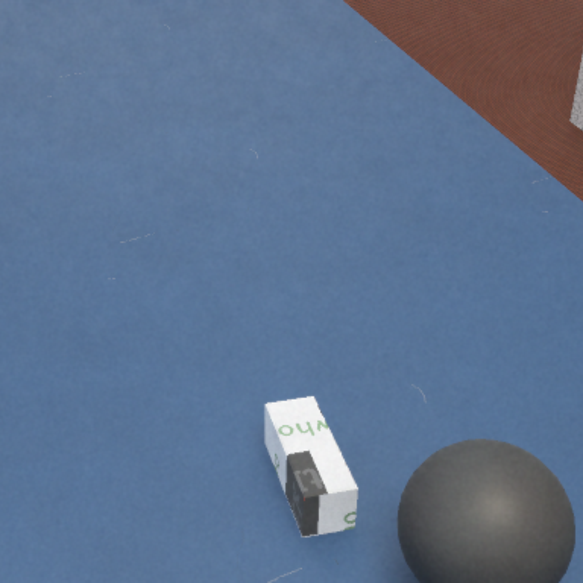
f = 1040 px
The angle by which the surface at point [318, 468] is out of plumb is 90°.
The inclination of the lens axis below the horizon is 33°.
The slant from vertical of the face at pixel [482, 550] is 28°.
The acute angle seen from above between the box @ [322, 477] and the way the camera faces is 17°.
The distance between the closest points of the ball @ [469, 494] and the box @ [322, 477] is 18 mm.
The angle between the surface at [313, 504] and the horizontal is 89°.
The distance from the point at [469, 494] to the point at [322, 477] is 66 mm.
